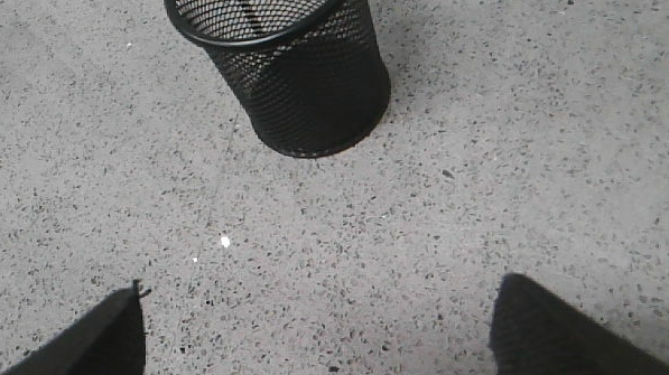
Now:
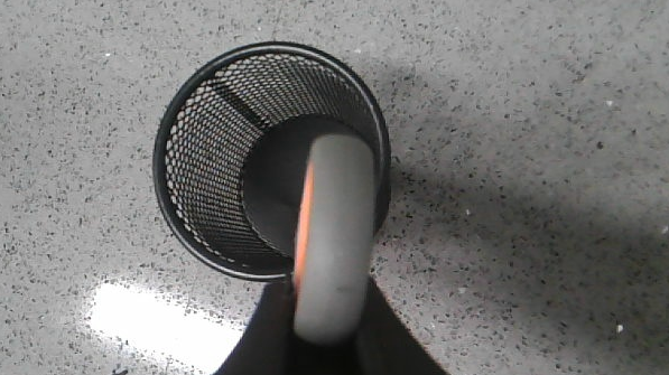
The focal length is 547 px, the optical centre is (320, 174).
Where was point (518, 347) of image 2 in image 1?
[544, 175]
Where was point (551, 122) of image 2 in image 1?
out of view
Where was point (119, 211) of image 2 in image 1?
[141, 154]
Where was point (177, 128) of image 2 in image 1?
out of view
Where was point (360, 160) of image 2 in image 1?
moved
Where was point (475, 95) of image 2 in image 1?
out of view
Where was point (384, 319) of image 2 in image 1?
on the gripper
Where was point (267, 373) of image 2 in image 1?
on the gripper
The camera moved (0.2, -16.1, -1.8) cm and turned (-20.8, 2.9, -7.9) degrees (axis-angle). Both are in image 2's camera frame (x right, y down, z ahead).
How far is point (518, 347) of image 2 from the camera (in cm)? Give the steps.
In image 1: (544, 175)
Lens distortion: small
Corrected for the turn = (544, 175) rotated by (20.8, -2.9, 7.9) degrees = (536, 1)
Disparity in y = 1 - 347 = -346 px
Pixels from centre = 1 - 174 = -173 px
Depth = (focal length * move down - pixels from centre * move ahead) / disparity = (547 * (-16.1) - (-173) * (-1.8)) / (-346) = (-8806.7 - 311.4) / (-346) = -9118.1 / (-346) = 26.4 cm
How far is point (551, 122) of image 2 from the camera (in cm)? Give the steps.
In image 1: out of view, so can't triangulate
Estimated depth: about 28.0 cm
